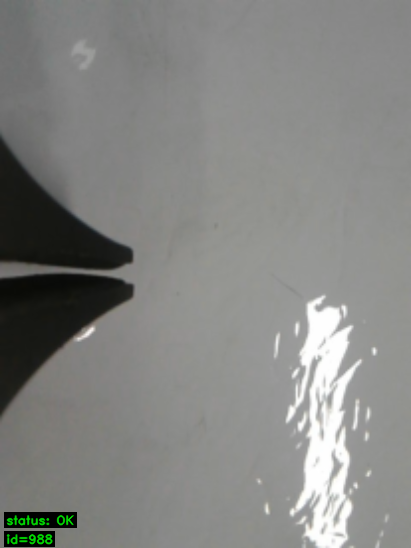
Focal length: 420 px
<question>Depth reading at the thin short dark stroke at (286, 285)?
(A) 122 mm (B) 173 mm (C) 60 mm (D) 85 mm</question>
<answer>B</answer>
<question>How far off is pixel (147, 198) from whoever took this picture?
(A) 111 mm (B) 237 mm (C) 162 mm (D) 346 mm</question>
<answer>C</answer>
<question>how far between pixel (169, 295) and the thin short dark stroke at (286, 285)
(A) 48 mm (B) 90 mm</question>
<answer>A</answer>
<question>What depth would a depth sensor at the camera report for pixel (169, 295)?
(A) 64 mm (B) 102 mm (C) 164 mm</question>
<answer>C</answer>
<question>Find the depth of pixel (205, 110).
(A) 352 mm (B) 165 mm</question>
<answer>B</answer>
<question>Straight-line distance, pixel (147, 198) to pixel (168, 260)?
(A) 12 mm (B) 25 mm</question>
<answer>B</answer>
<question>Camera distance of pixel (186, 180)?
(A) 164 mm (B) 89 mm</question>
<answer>A</answer>
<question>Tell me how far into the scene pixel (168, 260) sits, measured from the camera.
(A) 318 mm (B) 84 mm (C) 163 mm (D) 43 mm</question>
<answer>C</answer>
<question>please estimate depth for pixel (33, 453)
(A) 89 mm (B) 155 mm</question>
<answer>B</answer>
